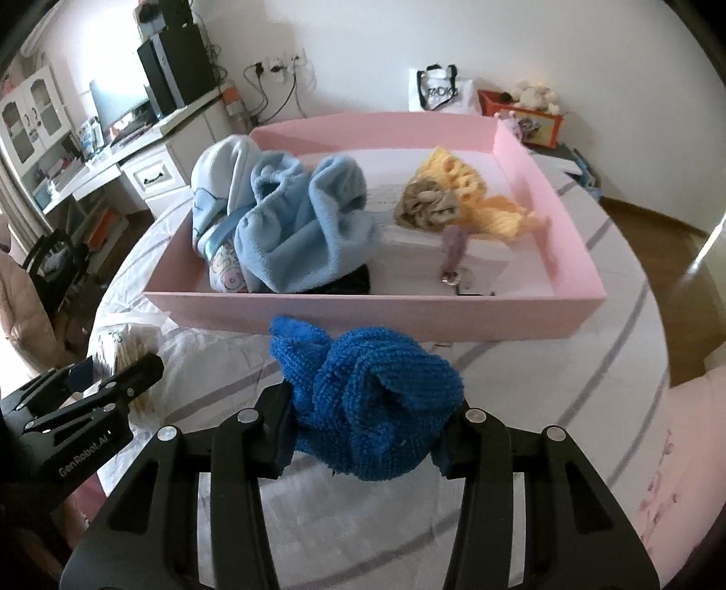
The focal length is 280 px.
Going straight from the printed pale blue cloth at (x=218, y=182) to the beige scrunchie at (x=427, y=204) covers 14.2 cm.
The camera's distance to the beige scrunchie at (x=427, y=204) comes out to 16.9 cm.
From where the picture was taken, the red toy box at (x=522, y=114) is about 80.1 cm away.
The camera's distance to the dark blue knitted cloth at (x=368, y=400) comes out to 7.6 cm.
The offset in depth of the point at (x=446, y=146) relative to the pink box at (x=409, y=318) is 14.2 cm.
